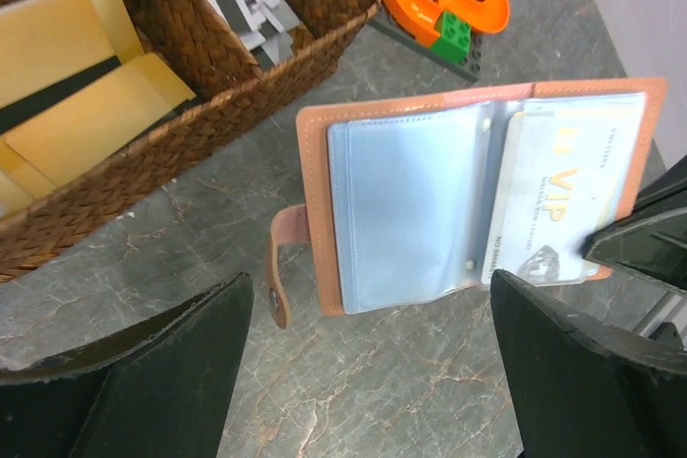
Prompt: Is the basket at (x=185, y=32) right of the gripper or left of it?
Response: left

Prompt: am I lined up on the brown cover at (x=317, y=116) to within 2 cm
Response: no

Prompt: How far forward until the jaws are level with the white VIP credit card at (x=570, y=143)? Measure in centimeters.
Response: 5.9 cm

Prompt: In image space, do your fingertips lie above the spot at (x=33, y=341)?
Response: yes

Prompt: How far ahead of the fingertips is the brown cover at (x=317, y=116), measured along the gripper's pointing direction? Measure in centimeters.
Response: 4.8 cm

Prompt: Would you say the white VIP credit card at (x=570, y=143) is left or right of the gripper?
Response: right

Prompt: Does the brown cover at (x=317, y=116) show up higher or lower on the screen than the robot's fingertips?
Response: higher

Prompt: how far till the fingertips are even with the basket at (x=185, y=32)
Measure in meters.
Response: 0.148 m

